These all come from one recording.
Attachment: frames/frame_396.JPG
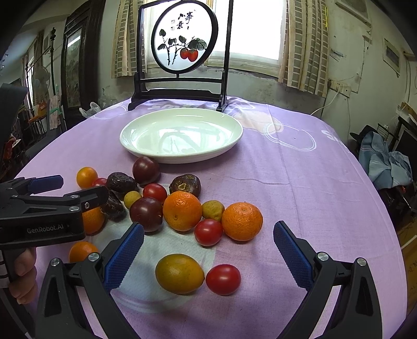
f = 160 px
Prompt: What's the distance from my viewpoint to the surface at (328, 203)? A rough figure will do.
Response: 8 inches

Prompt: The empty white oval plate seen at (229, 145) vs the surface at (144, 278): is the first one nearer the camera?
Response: No

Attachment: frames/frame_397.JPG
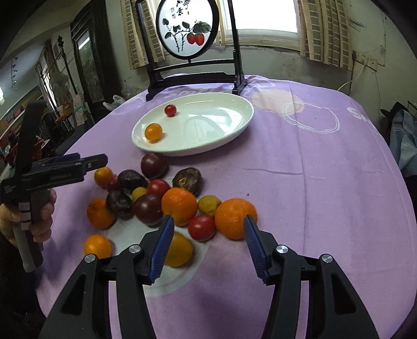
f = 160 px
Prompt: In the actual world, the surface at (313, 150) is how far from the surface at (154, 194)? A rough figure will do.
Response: 10 inches

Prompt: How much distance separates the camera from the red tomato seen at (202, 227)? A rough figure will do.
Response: 6 inches

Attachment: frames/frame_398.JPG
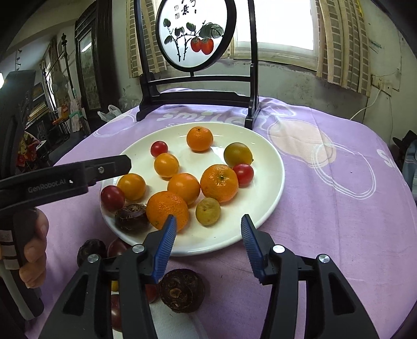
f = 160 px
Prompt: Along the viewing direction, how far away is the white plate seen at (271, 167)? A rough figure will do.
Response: 8 inches

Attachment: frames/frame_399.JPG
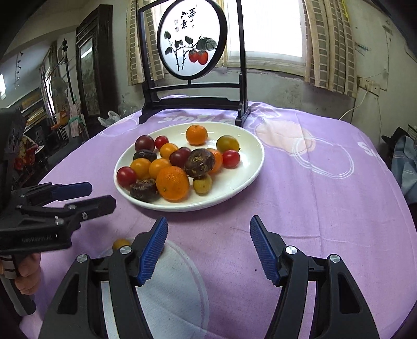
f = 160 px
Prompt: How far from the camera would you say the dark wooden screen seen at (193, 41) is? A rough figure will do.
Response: 13 inches

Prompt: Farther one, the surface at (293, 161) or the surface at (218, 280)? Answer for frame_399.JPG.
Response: The surface at (293, 161)

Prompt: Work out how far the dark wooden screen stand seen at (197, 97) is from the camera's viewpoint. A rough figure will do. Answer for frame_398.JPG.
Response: 16 inches

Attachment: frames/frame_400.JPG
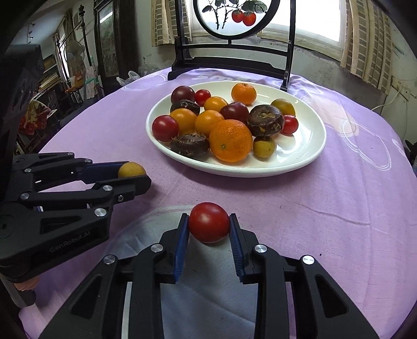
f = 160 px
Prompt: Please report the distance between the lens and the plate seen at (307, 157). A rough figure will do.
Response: 6 inches

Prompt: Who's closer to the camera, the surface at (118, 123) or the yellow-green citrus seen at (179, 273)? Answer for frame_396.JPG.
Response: The yellow-green citrus seen at (179, 273)

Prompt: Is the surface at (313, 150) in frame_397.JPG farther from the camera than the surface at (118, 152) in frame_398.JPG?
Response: No

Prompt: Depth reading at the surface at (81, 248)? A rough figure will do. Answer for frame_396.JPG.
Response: 4 inches

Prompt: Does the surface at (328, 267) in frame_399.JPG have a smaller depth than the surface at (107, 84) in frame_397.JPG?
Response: Yes

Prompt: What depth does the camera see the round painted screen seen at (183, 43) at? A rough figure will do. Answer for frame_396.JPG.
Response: 15 inches

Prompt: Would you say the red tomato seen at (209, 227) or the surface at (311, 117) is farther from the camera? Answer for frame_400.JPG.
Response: The surface at (311, 117)

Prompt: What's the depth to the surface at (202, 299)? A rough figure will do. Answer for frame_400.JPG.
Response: 4 inches

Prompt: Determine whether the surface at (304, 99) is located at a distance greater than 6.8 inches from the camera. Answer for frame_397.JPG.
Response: Yes

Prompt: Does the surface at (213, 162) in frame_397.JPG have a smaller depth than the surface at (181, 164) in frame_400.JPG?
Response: No

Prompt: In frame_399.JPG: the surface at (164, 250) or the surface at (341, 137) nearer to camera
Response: The surface at (164, 250)

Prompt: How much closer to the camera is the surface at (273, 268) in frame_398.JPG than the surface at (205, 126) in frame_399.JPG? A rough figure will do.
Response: 11 inches

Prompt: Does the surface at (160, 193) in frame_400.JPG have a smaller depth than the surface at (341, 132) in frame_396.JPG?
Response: Yes

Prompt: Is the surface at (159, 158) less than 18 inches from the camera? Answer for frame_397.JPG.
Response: Yes

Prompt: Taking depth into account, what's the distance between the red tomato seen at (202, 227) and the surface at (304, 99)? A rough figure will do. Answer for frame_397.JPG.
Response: 17 inches

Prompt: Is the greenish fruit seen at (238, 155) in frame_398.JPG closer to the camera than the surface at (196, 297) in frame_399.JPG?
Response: No

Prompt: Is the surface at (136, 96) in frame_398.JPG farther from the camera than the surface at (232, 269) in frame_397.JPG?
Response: Yes

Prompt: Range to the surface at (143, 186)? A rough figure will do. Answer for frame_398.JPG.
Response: 8 inches

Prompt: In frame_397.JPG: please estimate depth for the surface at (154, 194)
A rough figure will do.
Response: 7 inches

